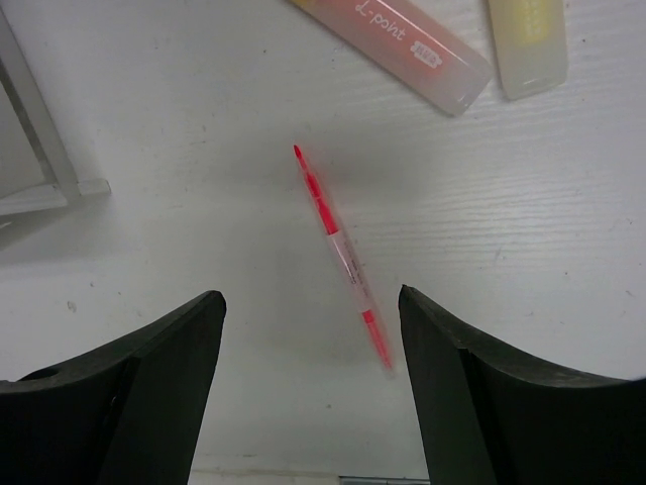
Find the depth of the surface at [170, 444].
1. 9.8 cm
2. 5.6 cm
1.
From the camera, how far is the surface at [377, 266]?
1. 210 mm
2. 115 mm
1.
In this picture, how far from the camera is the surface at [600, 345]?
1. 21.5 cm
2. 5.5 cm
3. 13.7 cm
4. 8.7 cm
1.
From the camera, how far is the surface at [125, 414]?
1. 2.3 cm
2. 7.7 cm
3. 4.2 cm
2.
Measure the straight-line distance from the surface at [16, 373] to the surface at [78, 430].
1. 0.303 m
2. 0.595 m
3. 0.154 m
1.
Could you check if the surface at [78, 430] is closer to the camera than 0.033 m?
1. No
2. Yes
1.
